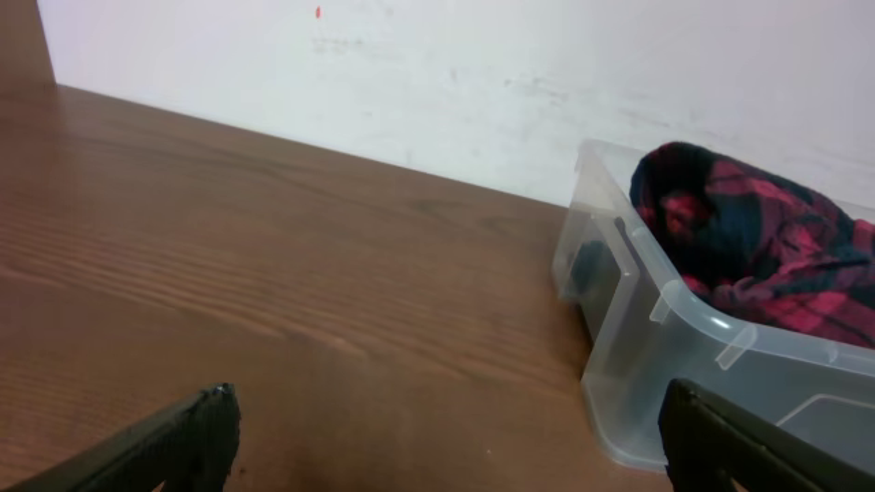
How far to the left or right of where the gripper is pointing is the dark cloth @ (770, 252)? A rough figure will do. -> 7 inches to the right
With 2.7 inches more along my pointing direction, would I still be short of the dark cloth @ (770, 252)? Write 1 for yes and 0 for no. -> 1
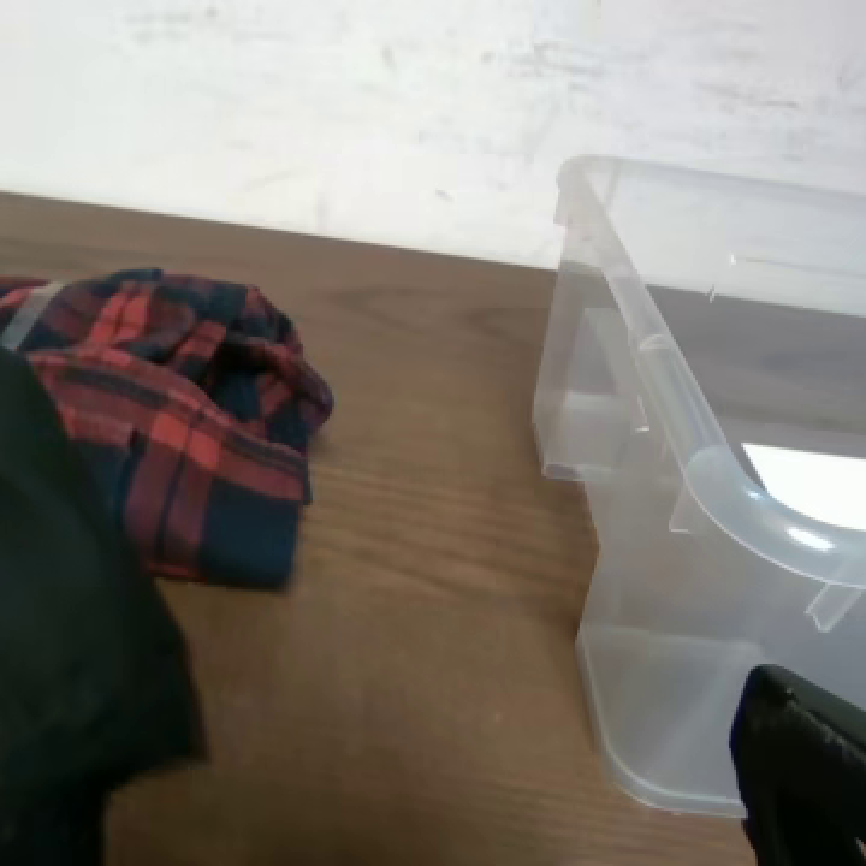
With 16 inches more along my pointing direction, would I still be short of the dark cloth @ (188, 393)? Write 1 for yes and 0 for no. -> 0
